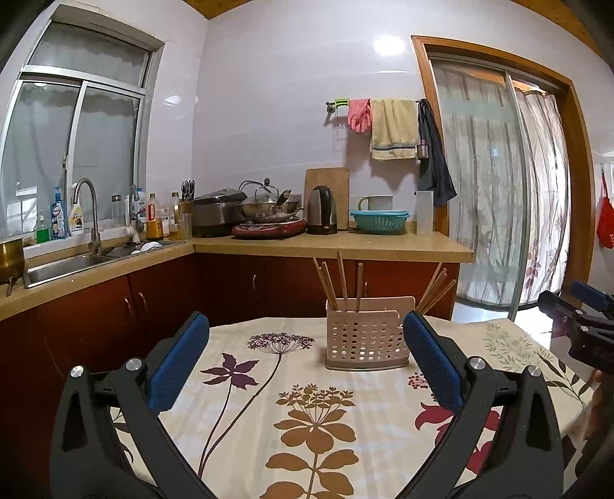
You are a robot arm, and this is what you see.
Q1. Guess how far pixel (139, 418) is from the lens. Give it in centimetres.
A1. 4.1 cm.

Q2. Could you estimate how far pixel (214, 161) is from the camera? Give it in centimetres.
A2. Around 155.9 cm.

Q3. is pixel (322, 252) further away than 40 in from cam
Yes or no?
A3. No.

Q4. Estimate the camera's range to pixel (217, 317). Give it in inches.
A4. It's about 41.6 in away.

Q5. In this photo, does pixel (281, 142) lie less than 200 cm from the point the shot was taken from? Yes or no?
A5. Yes.

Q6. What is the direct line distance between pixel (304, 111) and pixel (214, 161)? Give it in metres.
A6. Around 0.740 m, point to point.

